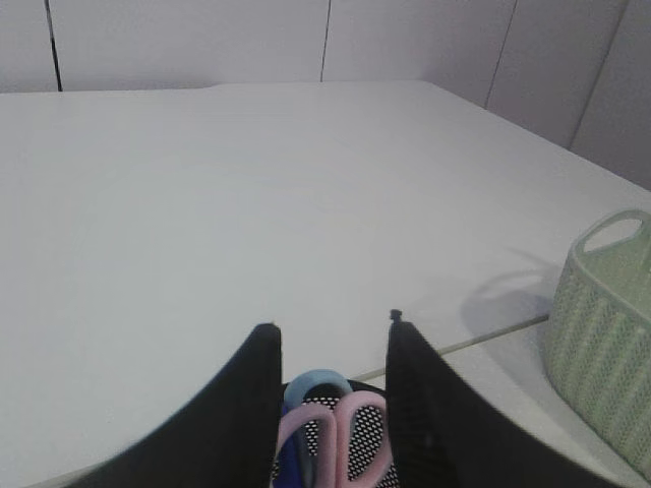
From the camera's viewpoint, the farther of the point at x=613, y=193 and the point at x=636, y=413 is the point at x=613, y=193.
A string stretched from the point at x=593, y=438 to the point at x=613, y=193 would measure 15.7 inches.
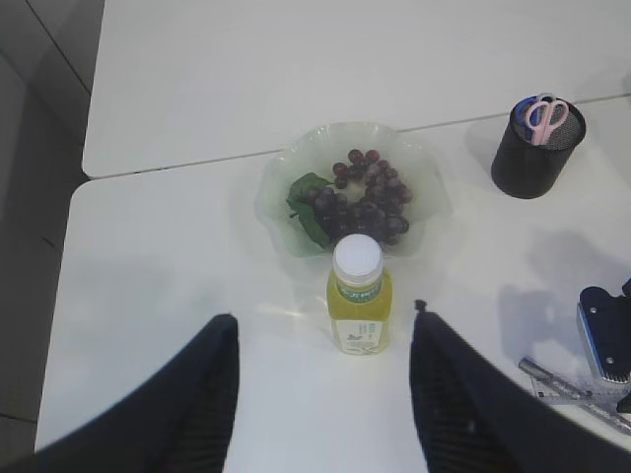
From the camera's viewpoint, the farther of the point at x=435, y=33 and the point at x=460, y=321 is the point at x=435, y=33.
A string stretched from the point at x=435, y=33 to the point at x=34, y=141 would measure 39.2 inches.
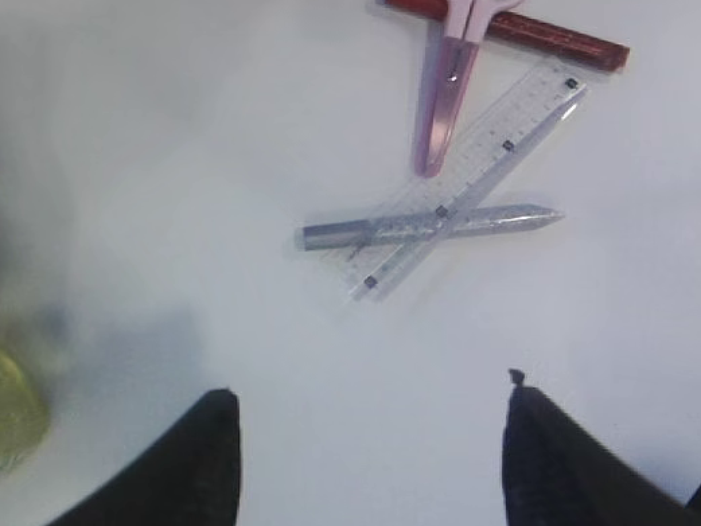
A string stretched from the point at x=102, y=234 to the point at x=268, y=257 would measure 3.2 inches.
